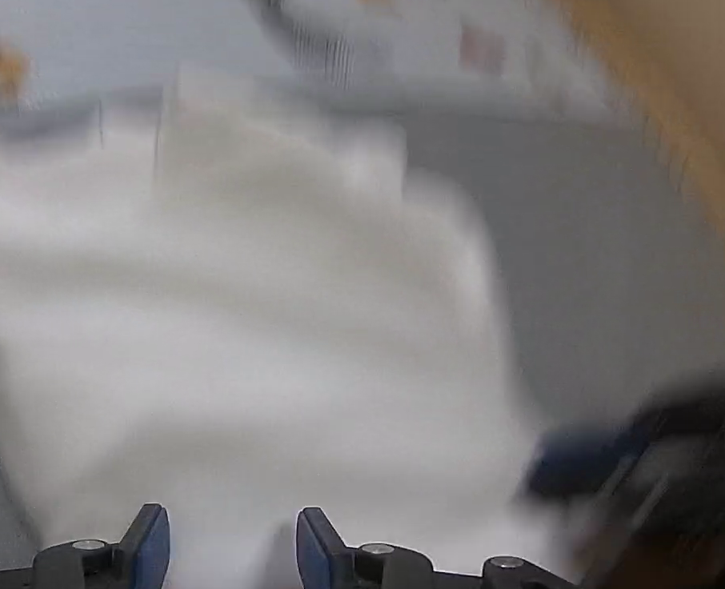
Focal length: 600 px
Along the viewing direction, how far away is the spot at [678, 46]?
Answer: 113.8 cm
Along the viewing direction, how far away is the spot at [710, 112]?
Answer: 113.8 cm
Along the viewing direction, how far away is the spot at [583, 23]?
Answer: 90.4 cm
